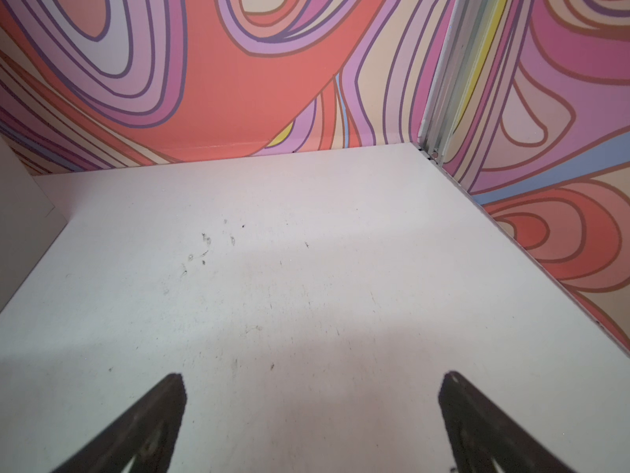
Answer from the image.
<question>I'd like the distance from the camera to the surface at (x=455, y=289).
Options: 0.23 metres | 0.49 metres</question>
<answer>0.23 metres</answer>
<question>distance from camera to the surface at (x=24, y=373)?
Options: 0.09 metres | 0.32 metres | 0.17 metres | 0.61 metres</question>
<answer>0.17 metres</answer>
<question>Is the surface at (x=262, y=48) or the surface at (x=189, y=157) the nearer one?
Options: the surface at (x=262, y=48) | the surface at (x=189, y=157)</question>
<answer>the surface at (x=262, y=48)</answer>
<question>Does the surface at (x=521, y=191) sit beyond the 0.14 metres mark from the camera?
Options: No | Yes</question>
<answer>Yes</answer>
